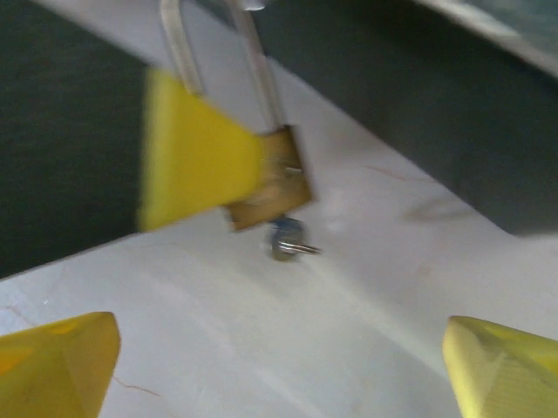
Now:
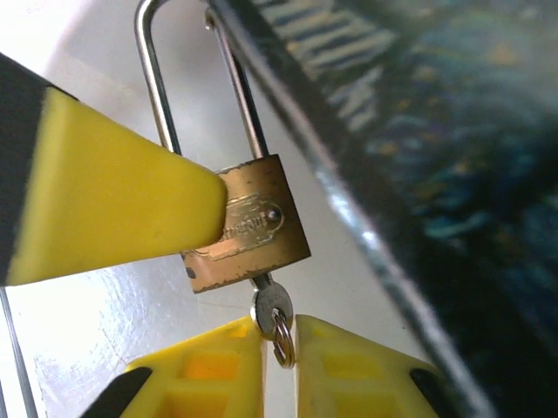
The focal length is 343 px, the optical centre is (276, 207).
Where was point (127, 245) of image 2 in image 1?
moved
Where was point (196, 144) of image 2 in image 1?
hidden
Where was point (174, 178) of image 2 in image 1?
moved
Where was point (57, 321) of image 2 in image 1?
out of view
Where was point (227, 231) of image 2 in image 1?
moved
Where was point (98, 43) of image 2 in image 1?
out of view
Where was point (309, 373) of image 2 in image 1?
on the gripper
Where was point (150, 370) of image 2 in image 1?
on the gripper
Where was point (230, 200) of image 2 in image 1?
moved
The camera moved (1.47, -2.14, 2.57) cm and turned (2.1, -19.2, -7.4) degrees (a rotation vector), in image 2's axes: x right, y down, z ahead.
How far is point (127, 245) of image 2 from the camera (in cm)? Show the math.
Same point in image 1: it moved, so can't triangulate
Estimated depth ≈ 6.7 cm
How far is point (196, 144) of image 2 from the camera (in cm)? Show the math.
Same point in image 1: hidden, so can't triangulate
Estimated depth ≈ 16.9 cm
